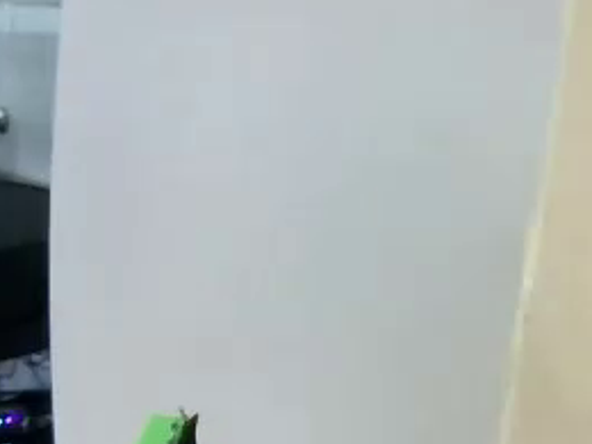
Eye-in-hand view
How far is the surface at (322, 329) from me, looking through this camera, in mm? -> Approximately 421 mm.
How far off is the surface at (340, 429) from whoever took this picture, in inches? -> Estimated at 16.5 in.
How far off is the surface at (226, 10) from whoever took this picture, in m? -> Close to 0.446 m.
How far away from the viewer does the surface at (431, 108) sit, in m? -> 0.361 m or so.
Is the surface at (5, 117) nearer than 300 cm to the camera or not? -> Yes
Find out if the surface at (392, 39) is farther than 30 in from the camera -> No
